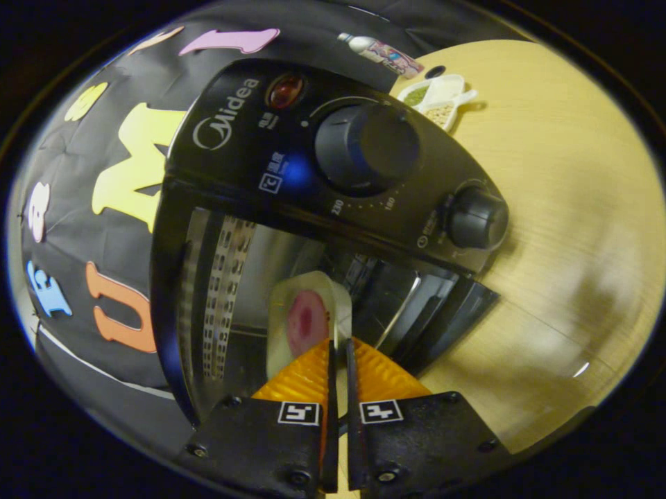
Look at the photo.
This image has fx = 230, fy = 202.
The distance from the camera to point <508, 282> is 125 mm.
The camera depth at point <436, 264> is 113 mm.
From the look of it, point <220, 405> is 55 mm from the camera.
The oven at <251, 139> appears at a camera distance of 58 mm.
